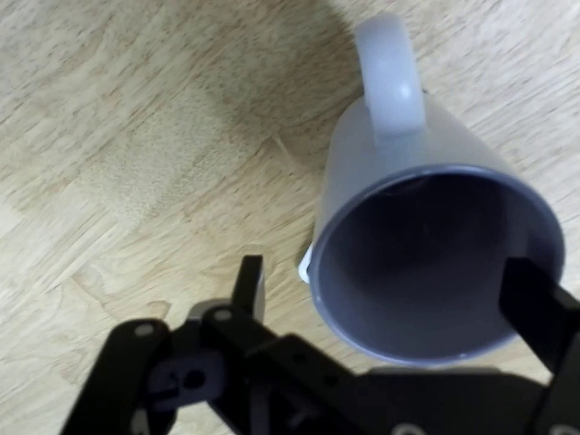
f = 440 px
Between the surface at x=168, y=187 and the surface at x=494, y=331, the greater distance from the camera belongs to the surface at x=168, y=187.
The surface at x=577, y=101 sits 237 mm from the camera.
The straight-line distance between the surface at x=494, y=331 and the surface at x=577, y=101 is 155 mm.
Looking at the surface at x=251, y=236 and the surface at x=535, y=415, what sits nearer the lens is the surface at x=535, y=415.
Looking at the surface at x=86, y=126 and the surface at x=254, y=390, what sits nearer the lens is the surface at x=254, y=390.
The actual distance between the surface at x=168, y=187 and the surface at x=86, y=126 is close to 60 mm.
